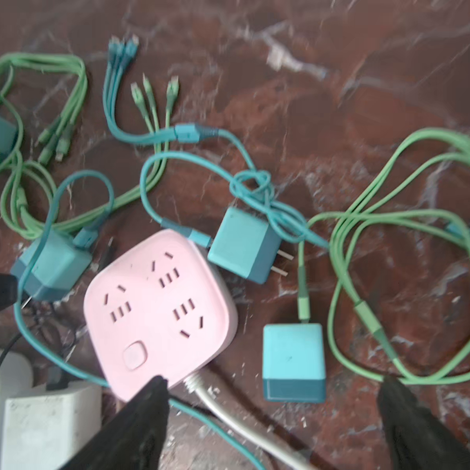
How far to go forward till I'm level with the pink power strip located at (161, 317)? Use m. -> About 0.085 meters
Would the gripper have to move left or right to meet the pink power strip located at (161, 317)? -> Left
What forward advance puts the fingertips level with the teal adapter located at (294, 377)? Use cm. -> About 5.3 centimeters
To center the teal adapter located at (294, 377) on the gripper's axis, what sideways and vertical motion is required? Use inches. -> 0.7 inches to the right and 2.6 inches down
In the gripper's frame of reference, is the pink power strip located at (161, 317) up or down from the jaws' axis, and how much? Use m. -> 0.047 meters down
